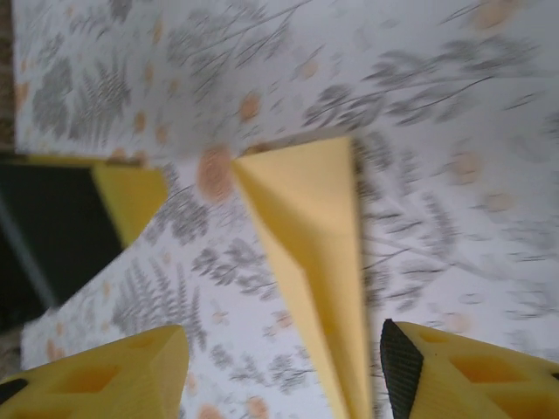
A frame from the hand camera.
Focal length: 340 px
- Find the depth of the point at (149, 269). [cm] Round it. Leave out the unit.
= 31
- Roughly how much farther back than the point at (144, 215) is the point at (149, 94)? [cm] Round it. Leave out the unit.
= 14
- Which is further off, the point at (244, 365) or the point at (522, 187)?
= point at (244, 365)
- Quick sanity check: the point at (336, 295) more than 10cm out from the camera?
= yes
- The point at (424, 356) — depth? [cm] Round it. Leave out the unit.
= 7
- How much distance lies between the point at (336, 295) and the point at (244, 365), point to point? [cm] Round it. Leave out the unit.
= 10
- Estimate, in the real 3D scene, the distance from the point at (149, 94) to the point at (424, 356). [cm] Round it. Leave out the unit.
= 30
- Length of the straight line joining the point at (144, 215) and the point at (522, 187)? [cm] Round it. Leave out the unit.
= 16
